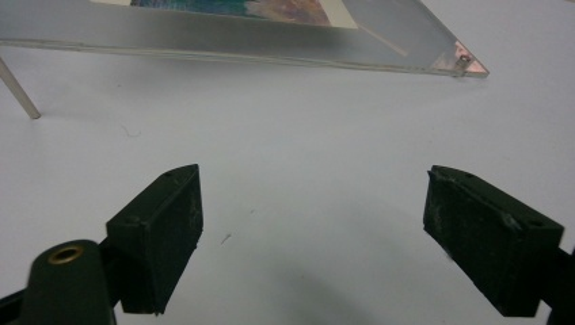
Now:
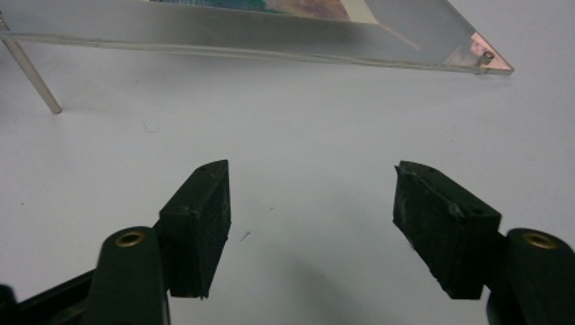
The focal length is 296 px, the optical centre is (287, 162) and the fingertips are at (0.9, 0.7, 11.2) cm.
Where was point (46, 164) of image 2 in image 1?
[23, 170]
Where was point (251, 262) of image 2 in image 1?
[231, 265]
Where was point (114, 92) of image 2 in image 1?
[95, 97]
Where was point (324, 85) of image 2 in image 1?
[309, 89]
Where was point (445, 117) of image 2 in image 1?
[426, 118]
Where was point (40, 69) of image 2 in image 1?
[17, 75]
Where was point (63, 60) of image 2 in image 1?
[42, 65]
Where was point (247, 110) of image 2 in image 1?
[230, 113]
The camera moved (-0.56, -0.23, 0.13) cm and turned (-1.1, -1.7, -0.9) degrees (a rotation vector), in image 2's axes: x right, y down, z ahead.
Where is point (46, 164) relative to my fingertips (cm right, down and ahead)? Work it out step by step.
Match in image 1: (23, 170)
Lens distortion: small
With the camera's turn undone = (23, 170) rotated by (1.1, 1.7, 0.9) degrees = (38, 160)
Disparity in x = 38 - 46 = -8 px, too small to triangulate
Depth: about 17.4 cm
Right of the camera = (x - centre x) * depth / focal length = (46 - 287) * 17.4 / 296 = -14.2 cm
Down from the camera = (y - centre y) * depth / focal length = (164 - 162) * 17.4 / 296 = 0.1 cm
From the fingertips = (right, down, depth) - fingertips = (-14.2, 0.1, 17.4) - (0.9, 0.7, 11.2) = (-15.1, -0.6, 6.2) cm
Between the fingers? no
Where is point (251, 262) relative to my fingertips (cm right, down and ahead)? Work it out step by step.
Match in image 1: (231, 265)
Lens distortion: small
With the camera's turn undone = (231, 265) rotated by (1.1, 1.7, 0.9) degrees = (239, 257)
Disparity in x = 239 - 251 = -12 px
Pixels from centre = 239 - 287 = -48 px
Depth = (focal length * move right - pixels from centre * move ahead) / disparity = (296 * (-0.56) - (-48) * 0.13) / (-12) = (-165.76 - (-6.24)) / (-12) = -159.52 / (-12) = 13.3 cm
Right of the camera = (x - centre x) * depth / focal length = (251 - 287) * 13.3 / 296 = -1.6 cm
Down from the camera = (y - centre y) * depth / focal length = (262 - 162) * 13.3 / 296 = 4.5 cm
From the fingertips = (right, down, depth) - fingertips = (-1.6, 4.5, 13.3) - (0.9, 0.7, 11.2) = (-2.5, 3.8, 2.1) cm
Between the fingers? no
